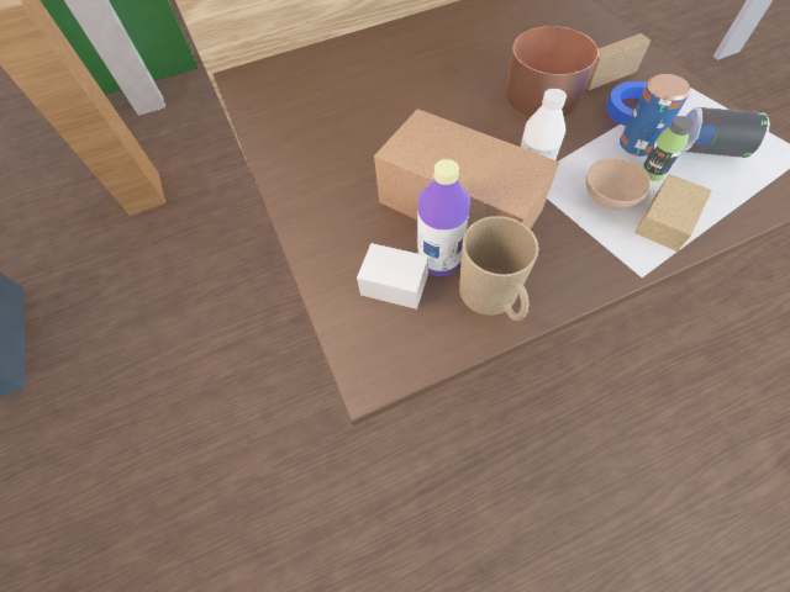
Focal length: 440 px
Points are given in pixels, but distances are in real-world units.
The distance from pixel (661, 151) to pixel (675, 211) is 11.4 centimeters.
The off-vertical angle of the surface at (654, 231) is 0°.
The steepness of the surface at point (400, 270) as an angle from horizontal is 0°.
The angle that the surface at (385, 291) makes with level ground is 89°.
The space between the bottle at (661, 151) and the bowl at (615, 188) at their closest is 3.5 centimeters.
